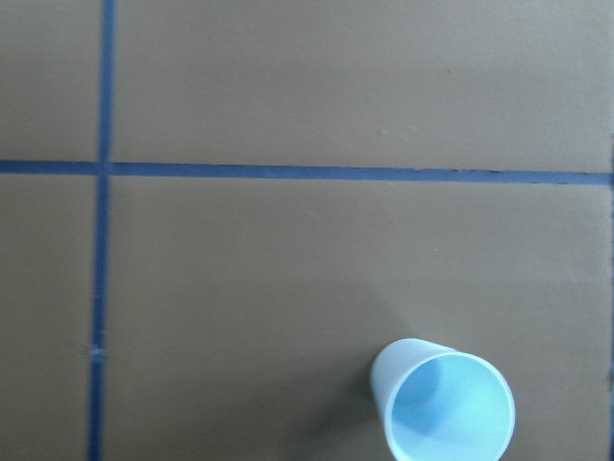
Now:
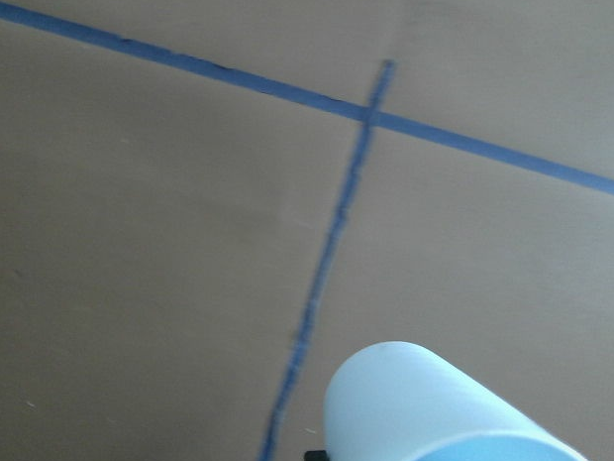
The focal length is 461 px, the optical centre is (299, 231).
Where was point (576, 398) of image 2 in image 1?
out of view
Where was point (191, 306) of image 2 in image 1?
[521, 375]
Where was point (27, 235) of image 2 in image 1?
[378, 350]
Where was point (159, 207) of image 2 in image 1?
[476, 297]
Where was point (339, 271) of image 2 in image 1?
out of view
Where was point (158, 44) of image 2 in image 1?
[445, 167]
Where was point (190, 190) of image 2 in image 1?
[497, 277]
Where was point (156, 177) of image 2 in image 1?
[468, 273]
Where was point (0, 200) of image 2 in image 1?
[351, 326]
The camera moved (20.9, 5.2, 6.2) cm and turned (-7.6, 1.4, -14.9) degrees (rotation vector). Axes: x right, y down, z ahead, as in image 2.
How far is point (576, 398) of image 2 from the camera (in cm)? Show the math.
Match in image 1: out of view, so can't triangulate
Depth by eye ≈ 35.1 cm
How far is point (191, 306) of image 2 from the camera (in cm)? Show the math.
Match in image 1: (521, 375)
Lens distortion: small
With the camera's turn undone = (521, 375) rotated by (7.6, -1.4, 14.9) degrees = (465, 357)
Shift in x = 465 − 191 = 274 px
Pixels from centre = 465 − 299 = 166 px
Depth = (focal length × move right − pixels from centre × move ahead) / shift = (461 × 20.9 − 166 × 6.2) / 274 = (9634.9 − 1029.2) / 274 = 8605.7 / 274 = 31.4 cm
